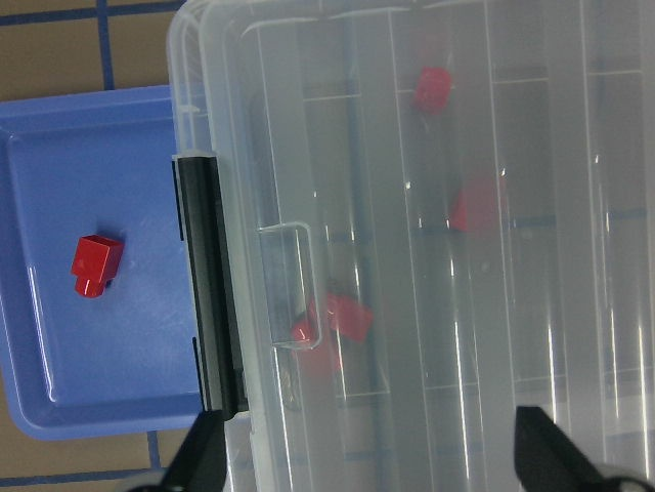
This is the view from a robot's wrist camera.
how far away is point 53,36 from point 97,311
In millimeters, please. 276 mm.
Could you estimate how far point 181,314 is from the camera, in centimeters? 48.9 cm.
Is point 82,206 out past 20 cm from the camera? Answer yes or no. Yes.
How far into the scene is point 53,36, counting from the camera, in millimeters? 463 mm.
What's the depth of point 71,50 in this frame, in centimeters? 46.4 cm.
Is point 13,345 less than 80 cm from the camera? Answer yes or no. Yes.
